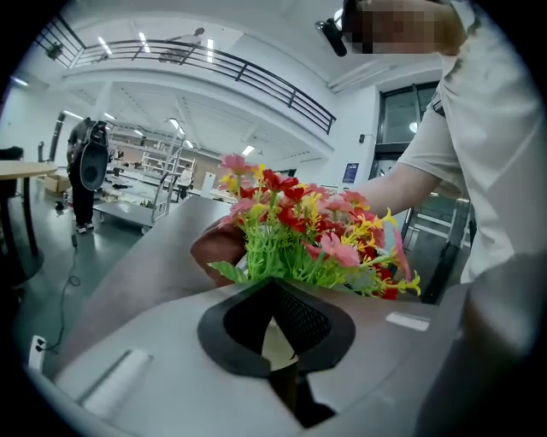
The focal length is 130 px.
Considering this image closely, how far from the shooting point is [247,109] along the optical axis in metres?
2.038

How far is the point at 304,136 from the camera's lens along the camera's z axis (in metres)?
2.636

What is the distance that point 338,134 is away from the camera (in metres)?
2.858

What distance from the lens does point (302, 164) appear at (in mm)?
4112

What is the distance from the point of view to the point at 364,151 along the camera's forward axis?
2.202 meters

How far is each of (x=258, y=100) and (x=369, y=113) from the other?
2.510 metres

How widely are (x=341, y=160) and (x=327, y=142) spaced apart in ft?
1.870

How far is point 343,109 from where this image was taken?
2784mm

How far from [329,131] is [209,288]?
423.6 centimetres

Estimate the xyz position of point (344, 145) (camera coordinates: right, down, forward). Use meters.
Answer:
(1.747, -1.711, 2.671)

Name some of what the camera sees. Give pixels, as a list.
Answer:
- flower pot (279, 348)

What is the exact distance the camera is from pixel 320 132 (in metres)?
2.705

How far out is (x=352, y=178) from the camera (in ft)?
7.867

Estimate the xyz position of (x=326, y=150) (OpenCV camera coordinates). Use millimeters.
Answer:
(1385, -1675, 2965)
